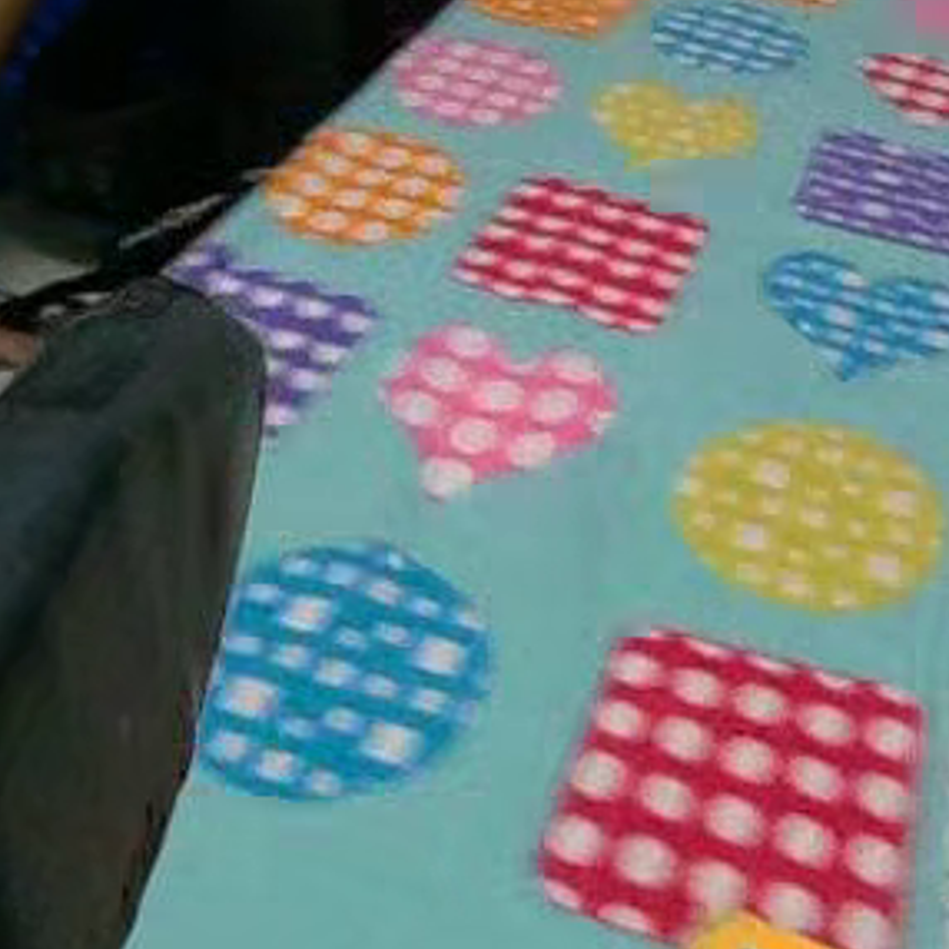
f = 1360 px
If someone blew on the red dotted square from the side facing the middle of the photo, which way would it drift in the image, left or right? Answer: right
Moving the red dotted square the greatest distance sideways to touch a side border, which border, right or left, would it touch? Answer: left
